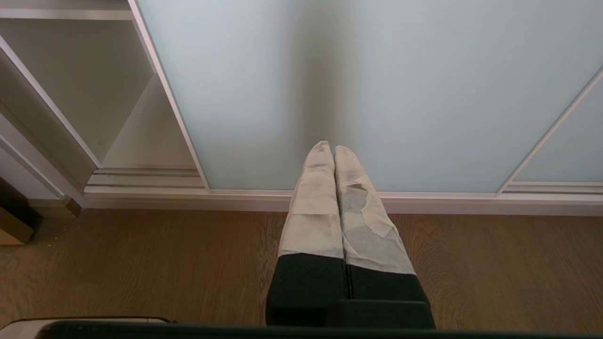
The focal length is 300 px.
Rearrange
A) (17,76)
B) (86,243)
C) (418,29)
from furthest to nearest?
(86,243) → (17,76) → (418,29)

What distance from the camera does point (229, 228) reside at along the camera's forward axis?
876mm

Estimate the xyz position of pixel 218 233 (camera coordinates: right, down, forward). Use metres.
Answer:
(-0.244, 0.178, 0.866)

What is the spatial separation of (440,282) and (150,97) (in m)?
1.12

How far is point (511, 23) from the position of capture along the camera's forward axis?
0.50 m

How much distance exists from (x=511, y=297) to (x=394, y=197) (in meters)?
0.39

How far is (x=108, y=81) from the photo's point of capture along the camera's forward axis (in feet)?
3.05

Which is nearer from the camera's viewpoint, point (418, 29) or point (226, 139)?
point (418, 29)

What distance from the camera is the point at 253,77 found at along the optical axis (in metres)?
0.58

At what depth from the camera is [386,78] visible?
580mm

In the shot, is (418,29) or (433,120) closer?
(418,29)

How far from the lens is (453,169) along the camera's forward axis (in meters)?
0.79

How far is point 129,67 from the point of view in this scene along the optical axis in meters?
1.04

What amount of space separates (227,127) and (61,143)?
473mm

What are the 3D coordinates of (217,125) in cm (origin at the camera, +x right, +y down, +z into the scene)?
(-19.0, -10.0, 67.3)

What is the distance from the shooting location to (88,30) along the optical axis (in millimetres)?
831

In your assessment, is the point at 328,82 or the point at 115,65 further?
the point at 115,65

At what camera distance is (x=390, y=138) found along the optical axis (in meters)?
0.70

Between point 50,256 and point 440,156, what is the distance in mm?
1062

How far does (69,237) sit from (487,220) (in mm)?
1231

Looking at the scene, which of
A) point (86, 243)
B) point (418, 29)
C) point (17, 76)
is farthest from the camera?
point (86, 243)

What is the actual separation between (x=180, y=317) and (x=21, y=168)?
20.92 inches

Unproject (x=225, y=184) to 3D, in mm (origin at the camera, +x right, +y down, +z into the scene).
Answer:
(-217, 37, 843)
